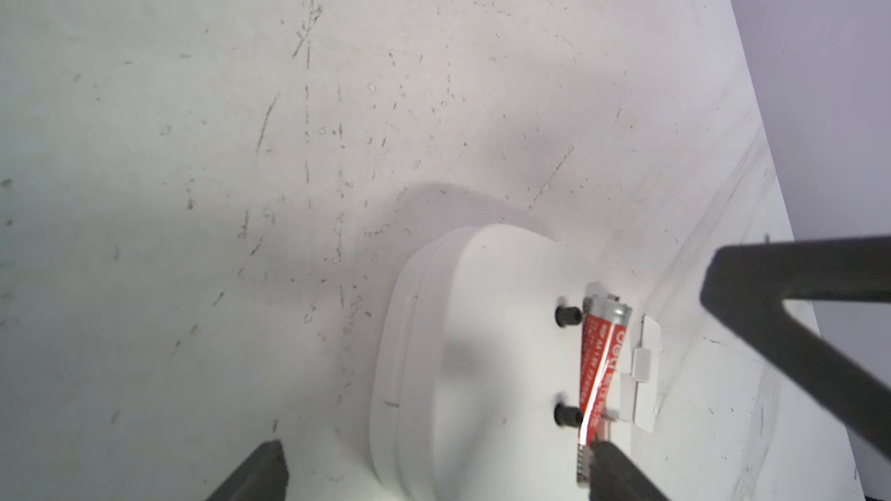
Please report the distance between the lens and the alarm at (467,381). No need to be exact.
Approximately 11 cm.

